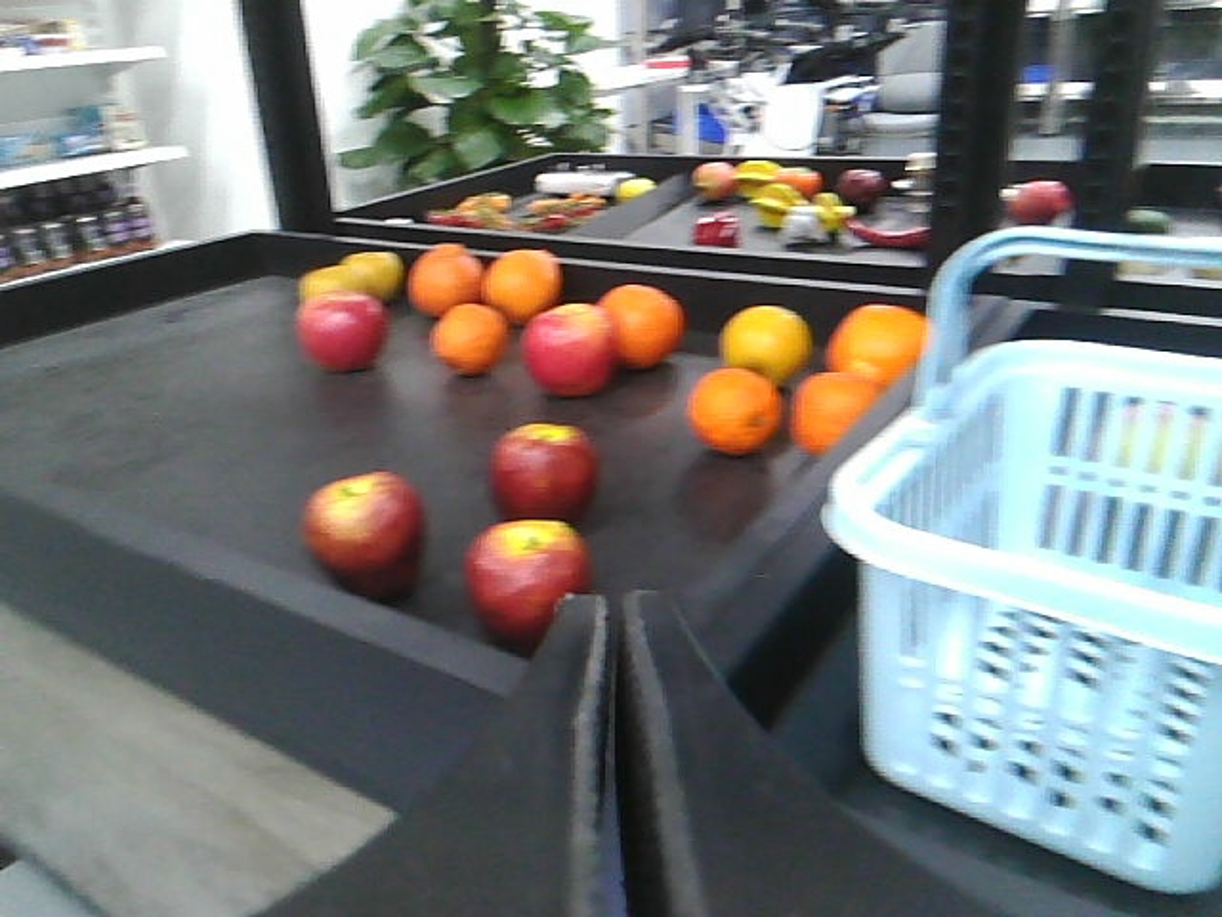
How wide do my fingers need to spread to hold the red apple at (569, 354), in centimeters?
9.1 centimeters
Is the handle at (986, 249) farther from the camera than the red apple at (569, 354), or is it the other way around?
the red apple
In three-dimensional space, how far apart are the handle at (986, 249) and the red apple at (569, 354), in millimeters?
531 millimeters
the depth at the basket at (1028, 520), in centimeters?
60.5 centimeters
